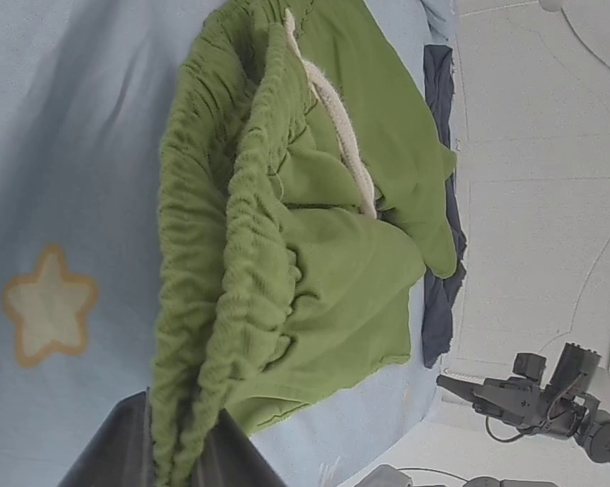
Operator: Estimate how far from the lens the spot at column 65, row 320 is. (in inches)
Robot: Maybe 3.8 inches.
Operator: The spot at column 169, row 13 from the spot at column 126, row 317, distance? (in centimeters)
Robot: The distance is about 12.7 centimeters.
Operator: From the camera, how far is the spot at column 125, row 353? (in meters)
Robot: It's roughly 0.120 meters from the lens.
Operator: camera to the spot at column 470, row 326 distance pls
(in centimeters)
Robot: It's about 100.3 centimeters away.
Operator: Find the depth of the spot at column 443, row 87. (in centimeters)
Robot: 73.2 centimeters or so.
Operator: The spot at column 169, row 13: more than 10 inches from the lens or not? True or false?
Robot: False.
